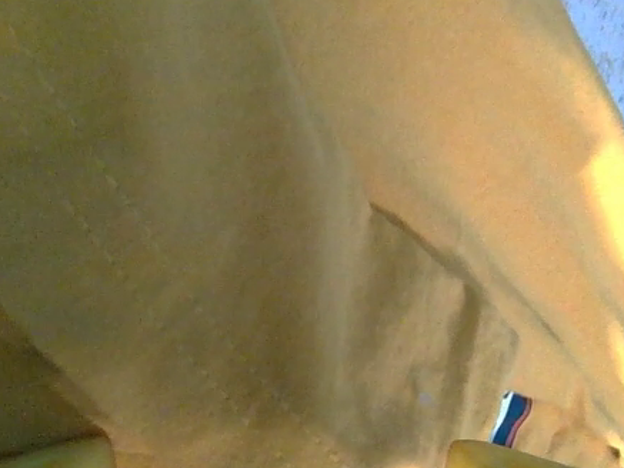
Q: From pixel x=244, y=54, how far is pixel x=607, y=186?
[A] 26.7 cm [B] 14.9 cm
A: [B] 14.9 cm
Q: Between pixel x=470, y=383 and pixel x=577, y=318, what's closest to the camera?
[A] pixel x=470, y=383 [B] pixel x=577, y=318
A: [A] pixel x=470, y=383
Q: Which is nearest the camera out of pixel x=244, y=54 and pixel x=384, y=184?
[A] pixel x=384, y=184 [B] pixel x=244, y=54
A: [B] pixel x=244, y=54
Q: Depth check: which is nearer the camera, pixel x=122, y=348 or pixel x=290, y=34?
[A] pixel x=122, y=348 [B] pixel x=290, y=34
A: [A] pixel x=122, y=348
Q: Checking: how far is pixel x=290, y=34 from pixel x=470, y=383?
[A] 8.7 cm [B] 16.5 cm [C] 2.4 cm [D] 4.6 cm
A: [A] 8.7 cm
